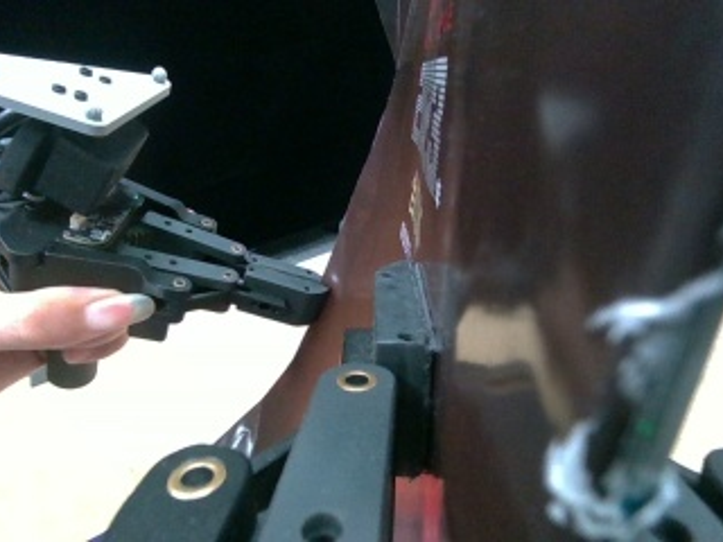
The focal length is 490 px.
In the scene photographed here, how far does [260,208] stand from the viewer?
5.005 ft

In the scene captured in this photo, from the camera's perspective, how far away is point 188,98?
1.243m

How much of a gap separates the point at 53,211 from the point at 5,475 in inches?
8.50

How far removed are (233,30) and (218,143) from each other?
0.288 meters

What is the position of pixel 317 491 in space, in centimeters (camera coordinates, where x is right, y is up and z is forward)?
(-0.5, -2.5, 5.5)

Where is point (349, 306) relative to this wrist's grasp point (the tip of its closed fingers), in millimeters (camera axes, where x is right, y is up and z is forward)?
(-19, -8, 90)

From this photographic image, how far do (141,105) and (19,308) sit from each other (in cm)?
9.0

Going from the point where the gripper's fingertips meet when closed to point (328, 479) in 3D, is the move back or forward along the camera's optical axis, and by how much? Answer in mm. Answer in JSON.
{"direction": "back", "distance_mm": 56}

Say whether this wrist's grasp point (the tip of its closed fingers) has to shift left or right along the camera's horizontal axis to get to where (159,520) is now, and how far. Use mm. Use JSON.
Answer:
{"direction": "left", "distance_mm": 35}

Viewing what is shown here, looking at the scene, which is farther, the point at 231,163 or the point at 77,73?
the point at 231,163

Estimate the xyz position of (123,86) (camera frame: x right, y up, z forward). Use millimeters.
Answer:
(-93, 72, 196)

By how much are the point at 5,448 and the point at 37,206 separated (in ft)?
0.744

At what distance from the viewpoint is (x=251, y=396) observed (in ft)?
1.153

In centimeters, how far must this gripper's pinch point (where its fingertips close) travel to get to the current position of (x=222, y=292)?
12.9

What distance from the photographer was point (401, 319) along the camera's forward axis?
0.093 metres

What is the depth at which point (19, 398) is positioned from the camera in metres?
0.377

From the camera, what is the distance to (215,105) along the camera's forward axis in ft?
4.225

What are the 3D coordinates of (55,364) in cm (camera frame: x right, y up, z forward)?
(-14.9, -4.6, 24.5)

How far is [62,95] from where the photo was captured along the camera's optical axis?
0.176 meters

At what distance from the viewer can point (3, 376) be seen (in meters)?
0.232

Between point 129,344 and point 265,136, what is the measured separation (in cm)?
108.6

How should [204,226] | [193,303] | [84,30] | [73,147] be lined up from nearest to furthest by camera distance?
1. [73,147]
2. [193,303]
3. [204,226]
4. [84,30]

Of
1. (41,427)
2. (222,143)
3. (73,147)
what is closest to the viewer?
(73,147)

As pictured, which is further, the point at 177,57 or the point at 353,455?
the point at 177,57

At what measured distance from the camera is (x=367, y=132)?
1593 millimetres

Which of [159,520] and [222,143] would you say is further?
[222,143]

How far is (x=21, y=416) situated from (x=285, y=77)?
117.5 cm
